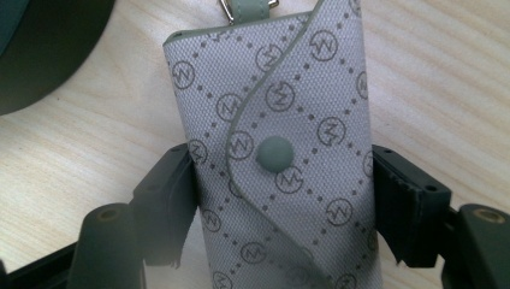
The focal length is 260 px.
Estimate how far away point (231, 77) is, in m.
0.069
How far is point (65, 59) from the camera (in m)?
0.092
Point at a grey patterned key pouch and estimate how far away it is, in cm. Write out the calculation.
Location: (283, 163)
Endpoints: (193, 158), (369, 142)
Apparent span = √((369 - 193)² + (158 - 142)²) = 177 px
Actual span ≈ 4.9 cm
Distance from the camera = focal length · actual span / apparent span = 260 · 4.9 / 177 = 7.2 cm
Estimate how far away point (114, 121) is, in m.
0.105
